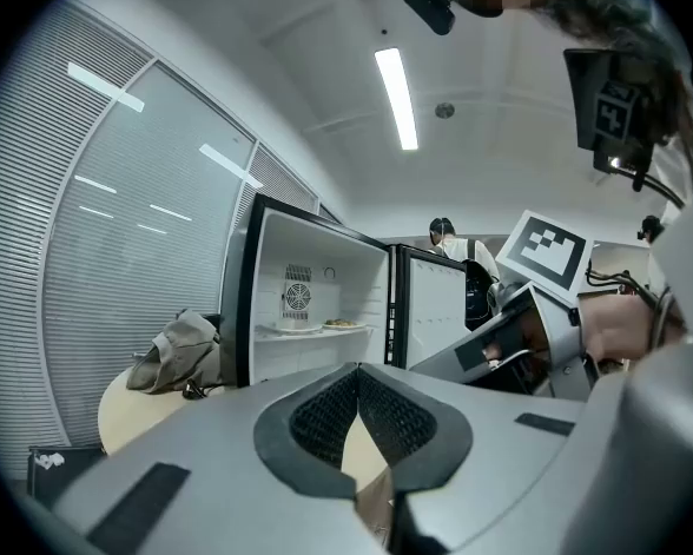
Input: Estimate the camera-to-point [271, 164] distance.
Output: About 158.1 centimeters.
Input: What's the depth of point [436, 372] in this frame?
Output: About 12.3 centimeters.
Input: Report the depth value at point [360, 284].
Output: About 60.0 centimeters.
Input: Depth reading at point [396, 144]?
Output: About 245.4 centimeters.
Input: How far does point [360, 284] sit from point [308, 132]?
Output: About 259.2 centimeters.
